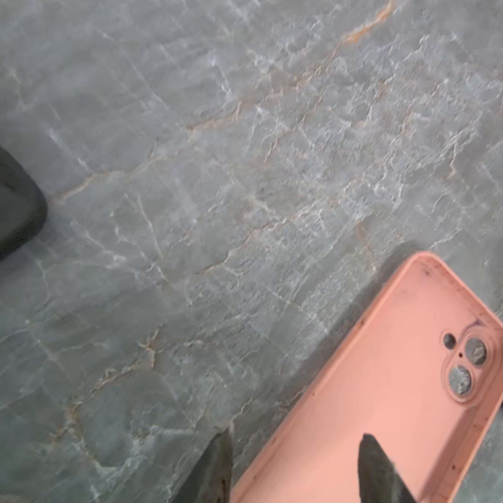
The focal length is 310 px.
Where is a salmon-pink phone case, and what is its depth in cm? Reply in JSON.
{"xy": [382, 391], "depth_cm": 13.9}
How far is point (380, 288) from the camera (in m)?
0.155
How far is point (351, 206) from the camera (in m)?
0.160
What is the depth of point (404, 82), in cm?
19.0
